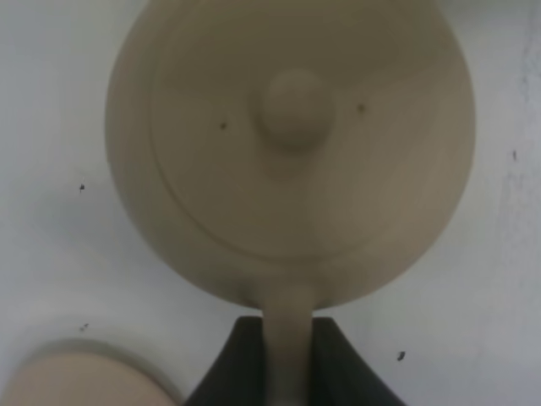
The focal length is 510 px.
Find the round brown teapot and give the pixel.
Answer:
(287, 144)

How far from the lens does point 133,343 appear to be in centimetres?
24.1

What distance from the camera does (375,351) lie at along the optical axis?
0.214 meters

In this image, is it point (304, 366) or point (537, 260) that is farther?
point (537, 260)

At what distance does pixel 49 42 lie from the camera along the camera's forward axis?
0.647 feet

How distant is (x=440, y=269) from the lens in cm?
19.5

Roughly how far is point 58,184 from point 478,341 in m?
0.183

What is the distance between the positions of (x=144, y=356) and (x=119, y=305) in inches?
1.08

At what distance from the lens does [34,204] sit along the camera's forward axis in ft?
0.743

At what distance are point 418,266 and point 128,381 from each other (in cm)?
13.9

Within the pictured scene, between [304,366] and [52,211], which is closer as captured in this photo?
[304,366]

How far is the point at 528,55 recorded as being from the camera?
16.5 centimetres

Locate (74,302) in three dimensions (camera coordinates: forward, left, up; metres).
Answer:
(0.241, 0.091, -0.047)

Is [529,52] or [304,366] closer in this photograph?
[304,366]

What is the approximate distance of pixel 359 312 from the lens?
21.0 cm

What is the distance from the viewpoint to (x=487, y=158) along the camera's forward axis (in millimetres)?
179

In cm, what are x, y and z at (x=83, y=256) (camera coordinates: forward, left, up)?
(23.1, 8.3, -2.4)

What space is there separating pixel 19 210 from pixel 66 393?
88 millimetres
